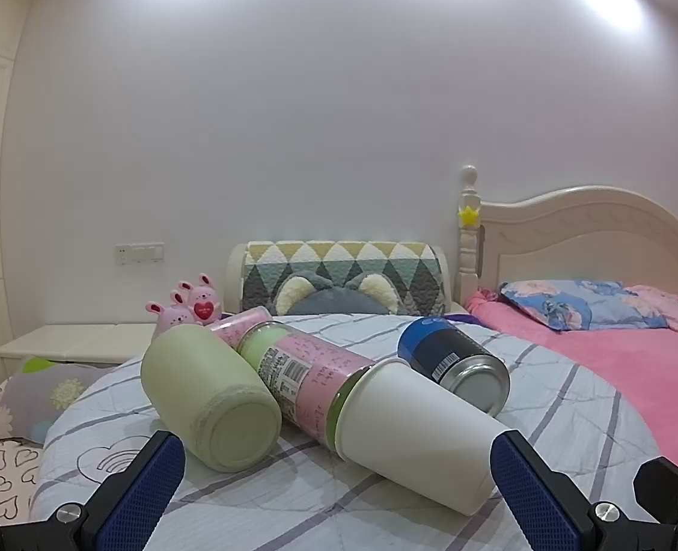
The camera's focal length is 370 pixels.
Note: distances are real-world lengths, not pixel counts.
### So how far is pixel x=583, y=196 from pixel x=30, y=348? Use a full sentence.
The estimated distance from pixel x=30, y=348 to pixel x=583, y=196 is 236 centimetres.

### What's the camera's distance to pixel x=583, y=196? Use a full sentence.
Pixel x=583, y=196 is at a depth of 130 centimetres.

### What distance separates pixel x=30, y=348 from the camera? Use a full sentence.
The distance between the camera and pixel x=30, y=348 comes out to 110 centimetres.

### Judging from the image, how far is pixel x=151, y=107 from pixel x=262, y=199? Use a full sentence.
Pixel x=151, y=107 and pixel x=262, y=199 are 65 centimetres apart.

